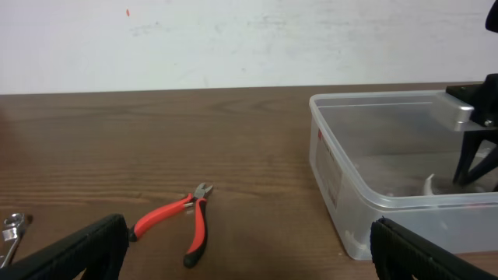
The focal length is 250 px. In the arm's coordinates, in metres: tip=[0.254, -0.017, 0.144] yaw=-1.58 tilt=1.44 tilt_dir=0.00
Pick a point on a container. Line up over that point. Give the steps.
Container: at (381, 144)
Spot straight below the gripper: below the image
Error right in the image ≈ 0.196 m
Error up in the image ≈ 0.255 m
Image right, in the arm's axes = (cos(yaw), sin(yaw)) = (cos(-1.58), sin(-1.58)) = (-0.009, -1.000)
Image up, in the arm's axes = (-sin(yaw), cos(yaw)) = (1.000, -0.009)
Move = error right × image right + error up × image up = 0.196 × (-0.009, -1.000) + 0.255 × (1.000, -0.009) = (0.253, -0.198) m
Goal = tip + move = (0.254, -0.017) + (0.253, -0.198) = (0.507, -0.215) m
Length of the move = √(0.253² + (-0.198)²) = 0.321 m
Lined up to begin with (within 0.02 m)? 0.321 ≥ 0.02, so no
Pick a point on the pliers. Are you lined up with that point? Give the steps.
Pliers: at (170, 209)
Spot straight below the gripper: below the image
Error right in the image ≈ -0.094 m
Error up in the image ≈ 0.137 m
Image right, in the arm's axes = (cos(yaw), sin(yaw)) = (cos(-1.58), sin(-1.58)) = (-0.009, -1.000)
Image up, in the arm's axes = (-sin(yaw), cos(yaw)) = (1.000, -0.009)
Move = error right × image right + error up × image up = -0.094 × (-0.009, -1.000) + 0.137 × (1.000, -0.009) = (0.138, 0.093) m
Goal = tip + move = (0.254, -0.017) + (0.138, 0.093) = (0.392, 0.076) m
Length of the move = √(0.138² + 0.093²) = 0.166 m
Lined up (within 0.02 m)? 0.166 ≥ 0.02, so no
